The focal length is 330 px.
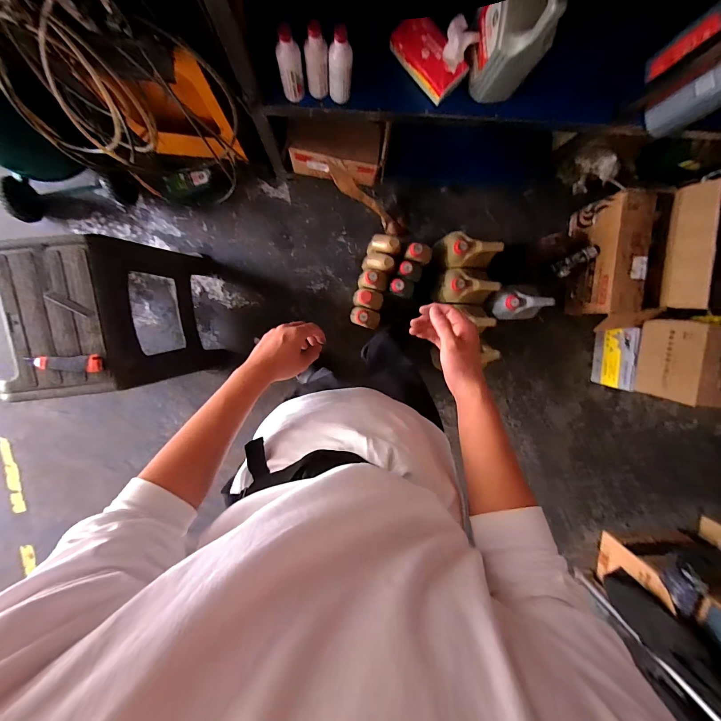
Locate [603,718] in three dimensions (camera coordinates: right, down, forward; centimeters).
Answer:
(13.8, 20.3, 18.9)

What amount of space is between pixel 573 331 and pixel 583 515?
3.028 feet

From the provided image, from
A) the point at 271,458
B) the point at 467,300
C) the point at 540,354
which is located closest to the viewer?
the point at 271,458

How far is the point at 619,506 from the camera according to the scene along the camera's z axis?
165.0cm

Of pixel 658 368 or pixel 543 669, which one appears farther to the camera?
pixel 658 368

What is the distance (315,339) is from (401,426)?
0.706ft

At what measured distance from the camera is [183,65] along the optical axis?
738mm

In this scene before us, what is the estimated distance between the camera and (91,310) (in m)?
0.743

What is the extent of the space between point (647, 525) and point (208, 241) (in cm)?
243.1

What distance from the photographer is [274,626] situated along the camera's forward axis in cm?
19.0

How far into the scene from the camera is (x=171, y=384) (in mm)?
1371

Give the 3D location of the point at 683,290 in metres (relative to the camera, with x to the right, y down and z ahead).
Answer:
(1.137, -0.245, 1.177)

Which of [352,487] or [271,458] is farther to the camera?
[271,458]

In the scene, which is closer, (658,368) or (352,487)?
(352,487)

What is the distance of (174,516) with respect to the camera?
15.25 inches

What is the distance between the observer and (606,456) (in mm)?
1586

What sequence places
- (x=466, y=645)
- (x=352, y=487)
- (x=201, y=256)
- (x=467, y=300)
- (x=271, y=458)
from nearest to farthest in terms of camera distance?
(x=466, y=645), (x=352, y=487), (x=271, y=458), (x=467, y=300), (x=201, y=256)

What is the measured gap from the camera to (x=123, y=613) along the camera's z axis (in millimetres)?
186

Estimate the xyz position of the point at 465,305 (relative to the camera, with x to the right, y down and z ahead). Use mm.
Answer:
(392, -207, 1254)

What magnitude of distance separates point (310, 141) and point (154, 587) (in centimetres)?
125.8

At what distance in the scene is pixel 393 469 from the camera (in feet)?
1.290

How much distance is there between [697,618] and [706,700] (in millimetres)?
237

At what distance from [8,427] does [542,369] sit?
87.71 inches
